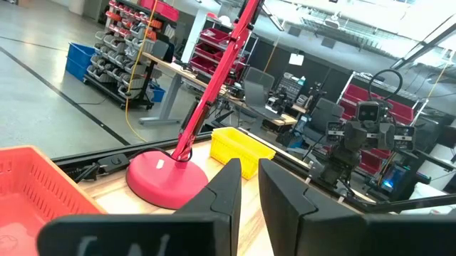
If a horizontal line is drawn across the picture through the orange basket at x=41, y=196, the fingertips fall above it.
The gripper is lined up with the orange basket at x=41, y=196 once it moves 21.7 centimeters to the left and 9.9 centimeters down.
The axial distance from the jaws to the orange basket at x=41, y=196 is 11.3 centimeters.
